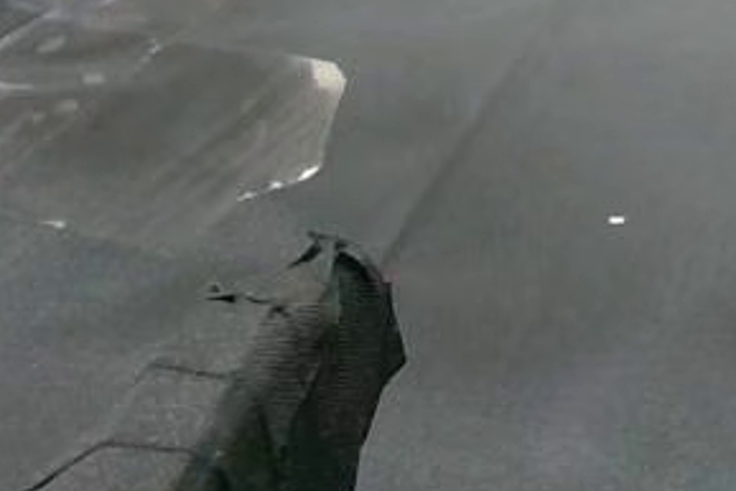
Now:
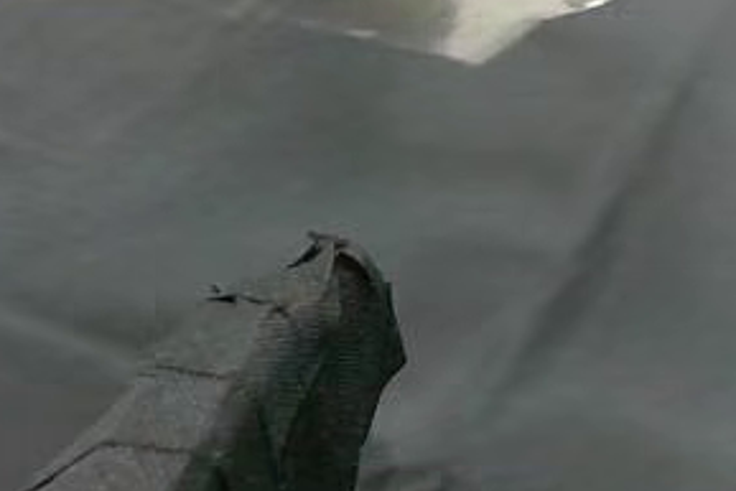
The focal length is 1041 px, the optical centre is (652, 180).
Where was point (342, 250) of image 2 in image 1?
on the gripper
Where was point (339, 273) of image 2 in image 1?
on the gripper
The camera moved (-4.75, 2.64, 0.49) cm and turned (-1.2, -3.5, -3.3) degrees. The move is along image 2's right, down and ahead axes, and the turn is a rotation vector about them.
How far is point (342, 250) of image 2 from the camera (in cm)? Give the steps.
Same point in image 1: it moves with the camera, so can't triangulate
Depth ≈ 9.8 cm
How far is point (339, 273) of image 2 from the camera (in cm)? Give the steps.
Same point in image 1: it moves with the camera, so can't triangulate
Depth ≈ 9.4 cm
